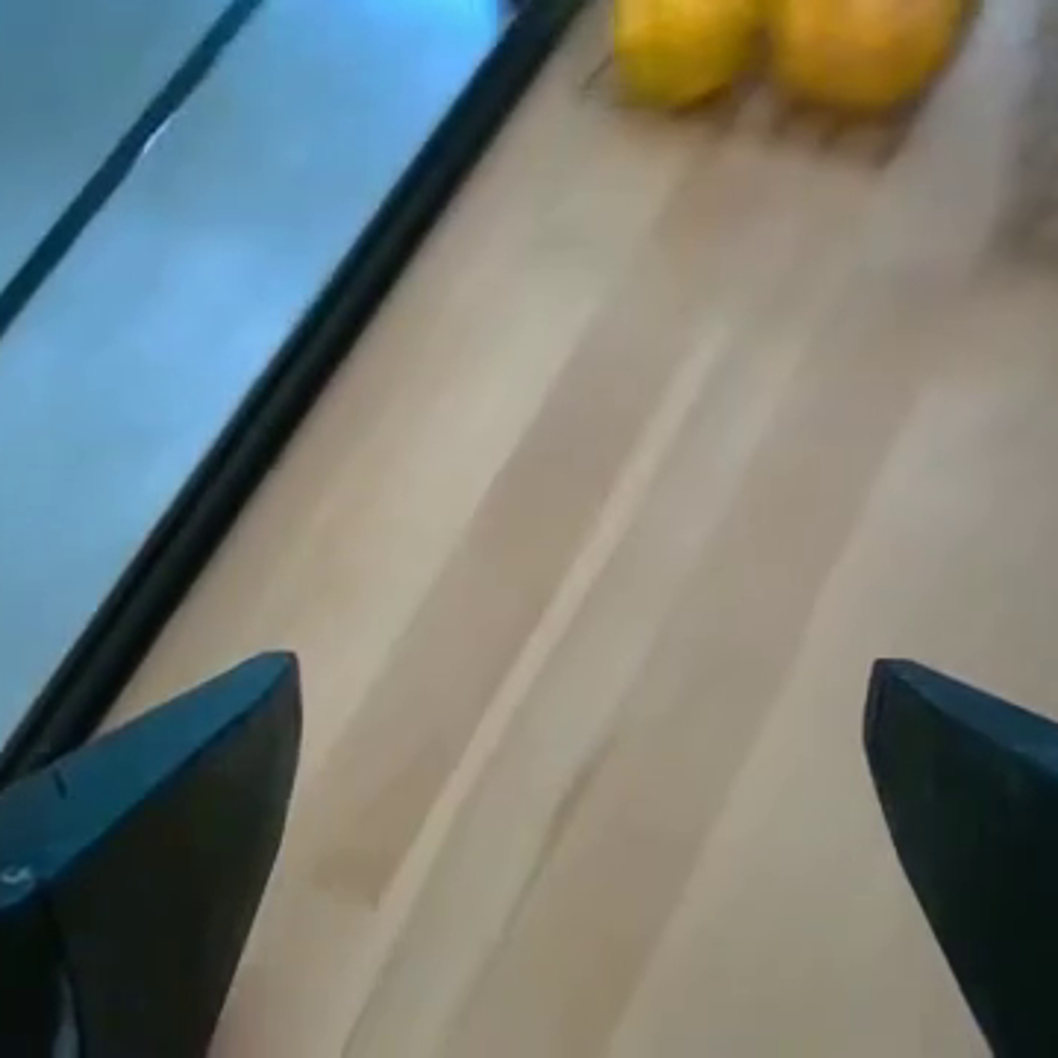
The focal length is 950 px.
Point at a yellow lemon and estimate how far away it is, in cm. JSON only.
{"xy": [862, 48], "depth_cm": 41.4}
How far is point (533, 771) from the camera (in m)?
0.35
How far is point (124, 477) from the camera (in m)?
1.49
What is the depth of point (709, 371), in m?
0.40
